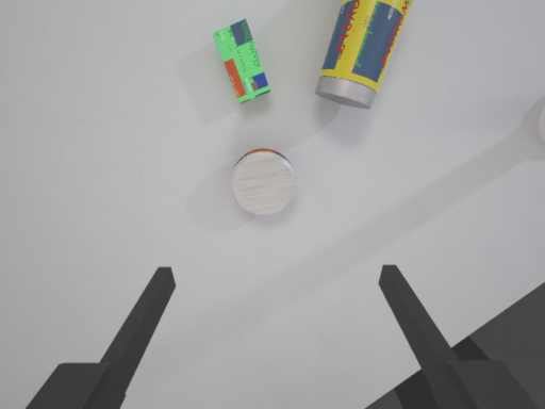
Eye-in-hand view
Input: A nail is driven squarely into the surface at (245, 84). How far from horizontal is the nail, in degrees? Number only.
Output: 90
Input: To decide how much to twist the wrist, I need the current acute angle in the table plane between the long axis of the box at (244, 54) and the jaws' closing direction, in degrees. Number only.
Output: 71
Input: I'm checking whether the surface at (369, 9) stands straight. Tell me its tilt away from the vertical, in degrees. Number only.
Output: 67
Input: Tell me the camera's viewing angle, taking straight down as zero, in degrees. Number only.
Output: 21
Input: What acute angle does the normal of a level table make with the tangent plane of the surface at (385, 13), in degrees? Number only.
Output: 86
